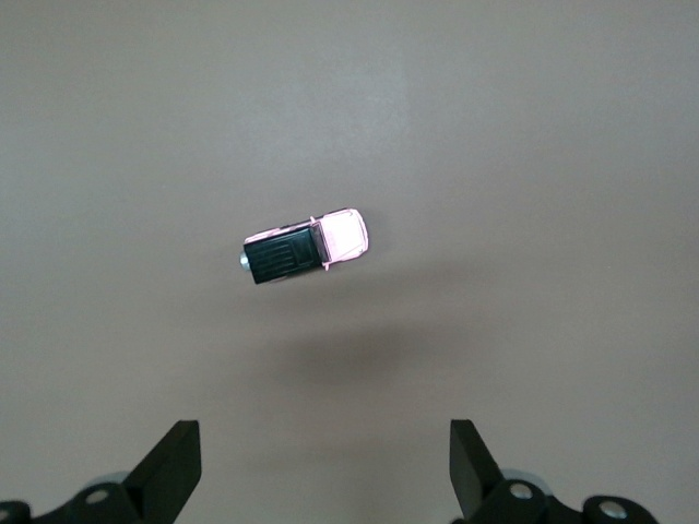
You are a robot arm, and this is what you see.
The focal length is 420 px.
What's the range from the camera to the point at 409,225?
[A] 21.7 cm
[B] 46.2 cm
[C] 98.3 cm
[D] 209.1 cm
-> B
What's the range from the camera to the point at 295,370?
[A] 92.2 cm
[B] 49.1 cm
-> B
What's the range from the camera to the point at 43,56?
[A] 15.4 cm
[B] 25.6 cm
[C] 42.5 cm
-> C
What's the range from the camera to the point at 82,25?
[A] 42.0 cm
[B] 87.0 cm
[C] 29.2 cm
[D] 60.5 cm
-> A
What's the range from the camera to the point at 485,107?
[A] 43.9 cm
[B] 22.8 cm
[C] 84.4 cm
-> A
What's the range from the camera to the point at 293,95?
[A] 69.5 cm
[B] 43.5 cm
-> B
